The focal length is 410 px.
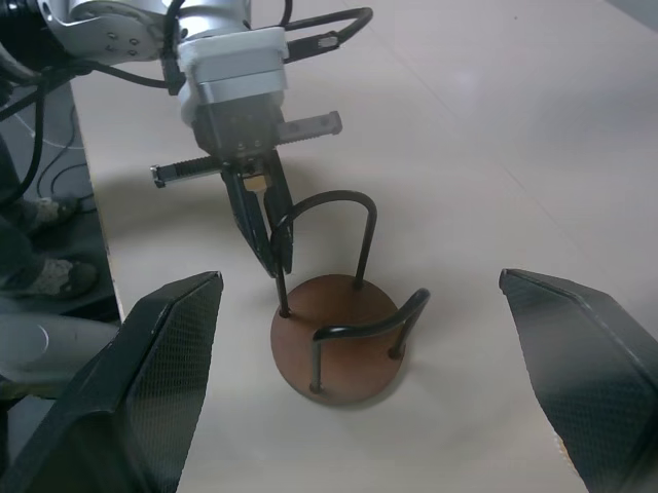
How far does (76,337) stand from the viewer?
485 mm

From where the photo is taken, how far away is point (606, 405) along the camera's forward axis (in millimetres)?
66

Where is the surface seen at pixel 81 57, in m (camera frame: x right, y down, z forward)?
(-0.160, -0.126, 0.265)

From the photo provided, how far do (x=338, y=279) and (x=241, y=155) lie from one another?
0.146 meters

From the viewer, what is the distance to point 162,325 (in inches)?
2.75

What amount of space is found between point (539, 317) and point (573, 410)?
0.019 meters

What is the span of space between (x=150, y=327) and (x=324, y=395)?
242 millimetres

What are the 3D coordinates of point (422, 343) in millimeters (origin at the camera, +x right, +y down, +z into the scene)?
(76, 75, 314)

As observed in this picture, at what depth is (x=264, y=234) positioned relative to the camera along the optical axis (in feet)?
0.852

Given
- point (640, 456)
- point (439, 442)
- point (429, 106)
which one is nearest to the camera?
point (640, 456)

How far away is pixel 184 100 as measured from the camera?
0.704 ft

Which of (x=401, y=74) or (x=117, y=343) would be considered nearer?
(x=117, y=343)

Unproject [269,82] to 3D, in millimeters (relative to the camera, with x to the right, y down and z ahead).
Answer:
(-27, -82, 202)

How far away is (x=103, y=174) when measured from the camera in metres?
0.393

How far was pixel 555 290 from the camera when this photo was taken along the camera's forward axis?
0.263ft

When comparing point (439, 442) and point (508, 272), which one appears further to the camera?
point (439, 442)

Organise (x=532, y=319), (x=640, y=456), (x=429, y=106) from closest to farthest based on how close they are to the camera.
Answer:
(x=640, y=456), (x=532, y=319), (x=429, y=106)

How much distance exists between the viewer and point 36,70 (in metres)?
0.267

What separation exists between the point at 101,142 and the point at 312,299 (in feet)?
0.918

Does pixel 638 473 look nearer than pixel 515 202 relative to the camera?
Yes

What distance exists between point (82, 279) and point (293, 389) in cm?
99.8

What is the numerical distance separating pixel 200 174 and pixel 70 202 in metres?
1.120

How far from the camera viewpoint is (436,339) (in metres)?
0.316
